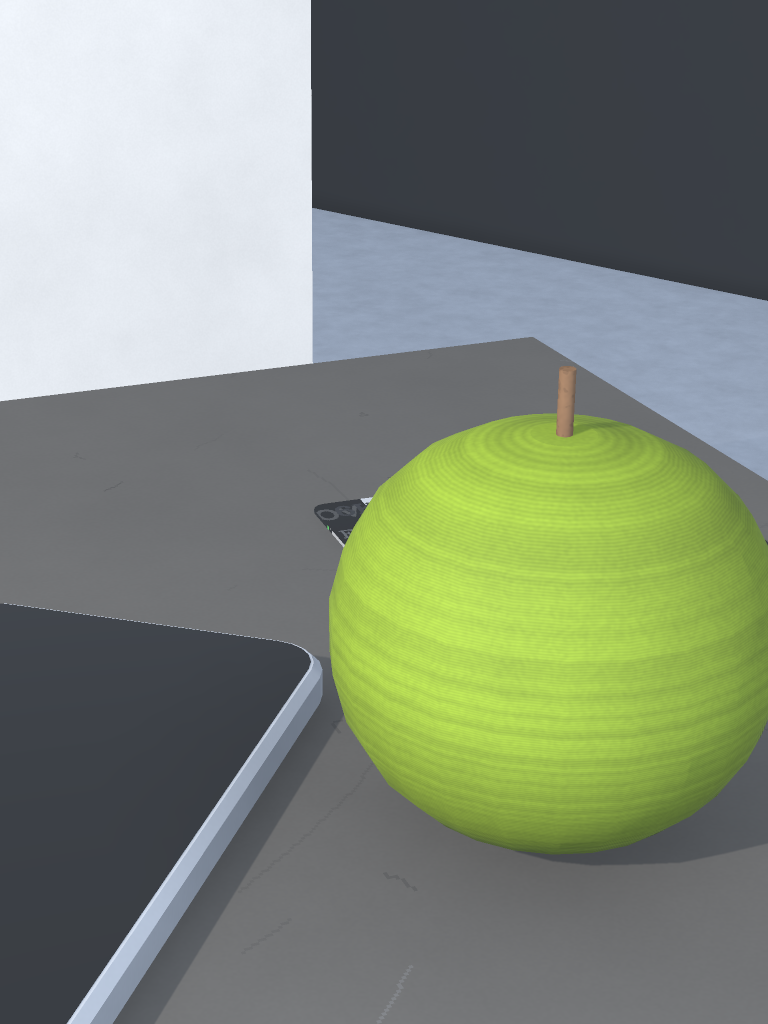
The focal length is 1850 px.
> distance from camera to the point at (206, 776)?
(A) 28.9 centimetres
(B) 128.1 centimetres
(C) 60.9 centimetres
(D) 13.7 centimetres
(A) 28.9 centimetres
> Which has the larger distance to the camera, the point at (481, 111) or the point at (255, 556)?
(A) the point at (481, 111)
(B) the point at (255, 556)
(A) the point at (481, 111)
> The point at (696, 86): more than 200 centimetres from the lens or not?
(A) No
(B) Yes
(B) Yes
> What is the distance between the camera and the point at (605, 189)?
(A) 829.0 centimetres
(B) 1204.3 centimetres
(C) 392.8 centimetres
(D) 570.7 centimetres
(C) 392.8 centimetres
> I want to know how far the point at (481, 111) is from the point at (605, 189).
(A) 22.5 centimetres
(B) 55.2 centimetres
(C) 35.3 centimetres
(C) 35.3 centimetres
